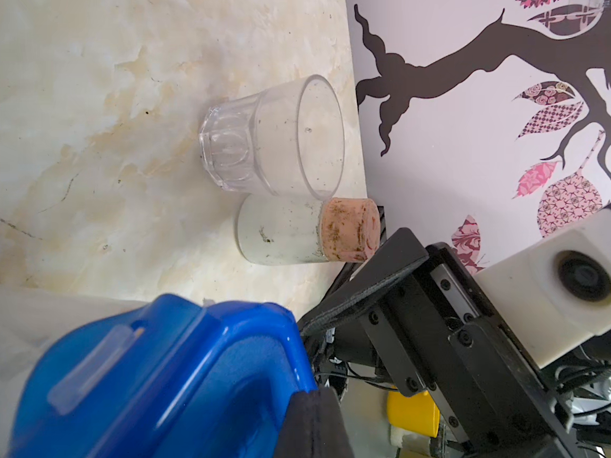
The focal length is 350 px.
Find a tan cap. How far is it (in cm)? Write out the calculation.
Position in the image: (351, 221)
Opposite edges: (348, 261), (350, 199)
Size in pixels = √((350 - 348)² + (261 - 199)²) = 62 px
Real size ≈ 4.6 cm
Distance = focal length · real size / size in pixels = 350 · 4.6 / 62 = 26.0 cm
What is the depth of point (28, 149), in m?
0.17
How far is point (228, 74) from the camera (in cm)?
30.1
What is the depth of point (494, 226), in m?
0.67
